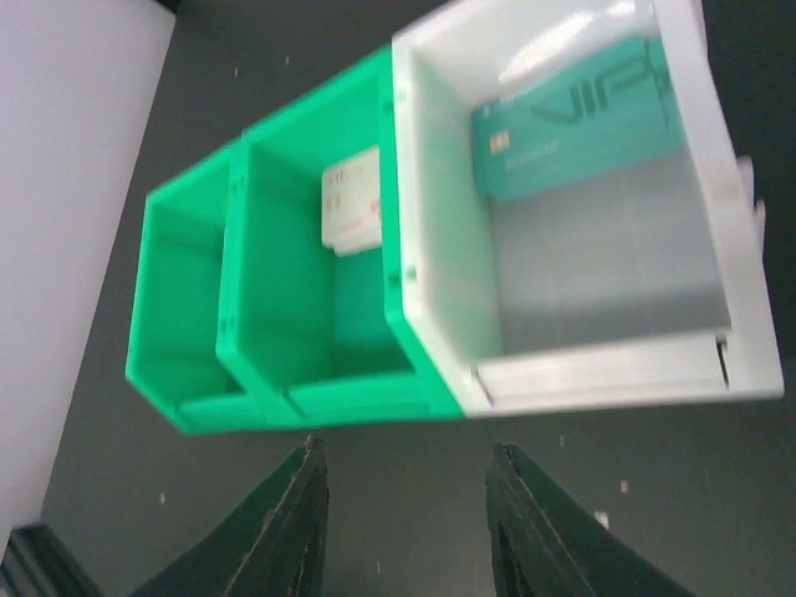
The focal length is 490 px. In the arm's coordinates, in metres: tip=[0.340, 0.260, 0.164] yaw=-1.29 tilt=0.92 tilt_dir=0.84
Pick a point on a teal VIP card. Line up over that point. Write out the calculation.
Teal VIP card: pixel (603, 115)
Going straight down, the gripper lands at: (609, 454)
Gap right in the picture ~ 0.023 m
Gap up in the picture ~ 0.151 m
Picture right, in the arm's axes = (cos(yaw), sin(yaw)) = (cos(-1.29), sin(-1.29)) = (0.277, -0.961)
Picture up, in the arm's axes = (-sin(yaw), cos(yaw)) = (0.961, 0.277)
Move = gap right * picture right + gap up * picture up = 0.023 * (0.277, -0.961) + 0.151 * (0.961, 0.277) = (0.151, 0.020) m
Target = tip + move = (0.340, 0.260) + (0.151, 0.020) = (0.491, 0.280) m
Distance to move = sqrt(0.151**2 + 0.020**2) = 0.152 m
Lined up already (within 0.02 m)? 0.152 >= 0.02, so no
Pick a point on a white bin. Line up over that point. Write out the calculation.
White bin: pixel (610, 289)
Going straight down, the gripper lands at: (609, 454)
Gap right in the picture ~ 0.010 m
Gap up in the picture ~ 0.075 m
Picture right, in the arm's axes = (cos(yaw), sin(yaw)) = (cos(-1.29), sin(-1.29)) = (0.277, -0.961)
Picture up, in the arm's axes = (-sin(yaw), cos(yaw)) = (0.961, 0.277)
Move = gap right * picture right + gap up * picture up = 0.010 * (0.277, -0.961) + 0.075 * (0.961, 0.277) = (0.075, 0.011) m
Target = tip + move = (0.340, 0.260) + (0.075, 0.011) = (0.415, 0.271) m
Distance to move = sqrt(0.075**2 + 0.011**2) = 0.076 m
Lined up already (within 0.02 m)? 0.076 >= 0.02, so no
